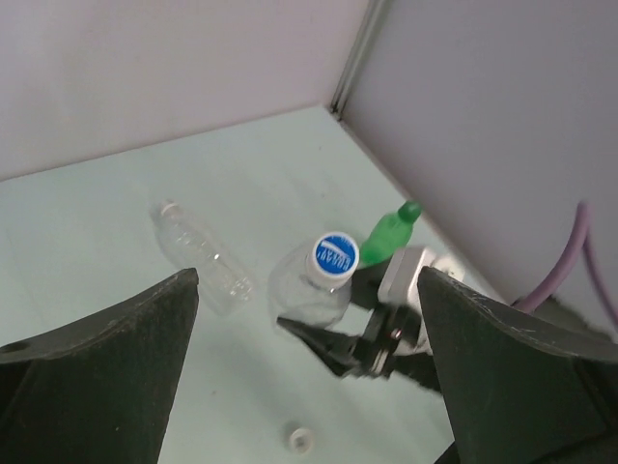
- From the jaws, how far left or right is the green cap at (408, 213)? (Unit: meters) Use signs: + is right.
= 0.149
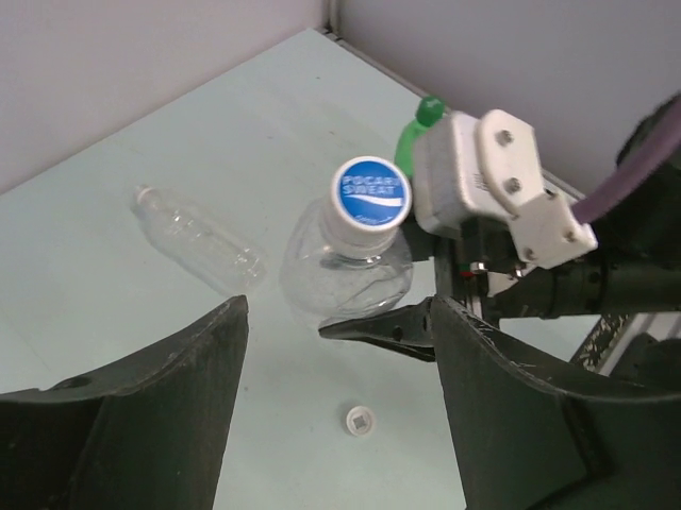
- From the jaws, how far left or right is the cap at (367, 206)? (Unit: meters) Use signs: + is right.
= 0.010
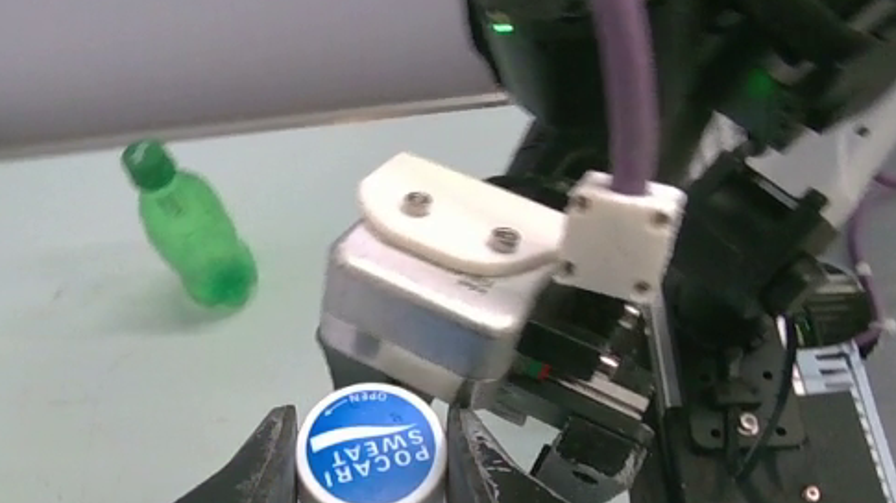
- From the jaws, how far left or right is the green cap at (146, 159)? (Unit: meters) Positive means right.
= -0.153
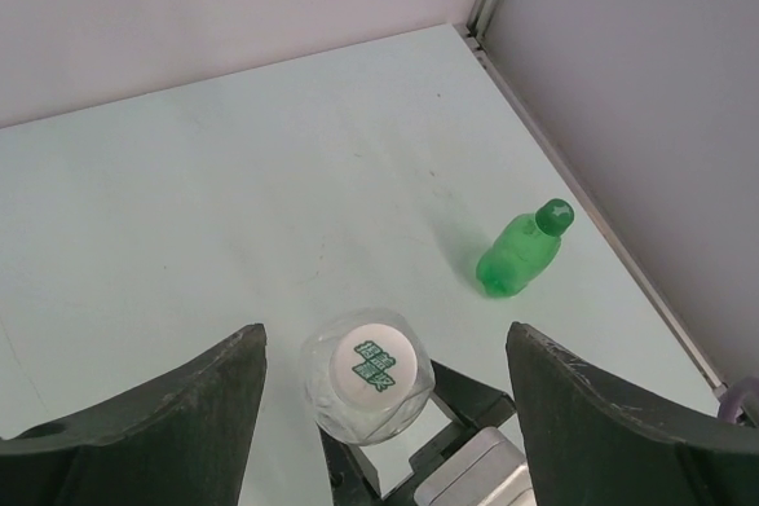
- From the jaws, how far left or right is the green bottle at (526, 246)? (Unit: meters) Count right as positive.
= 0.139
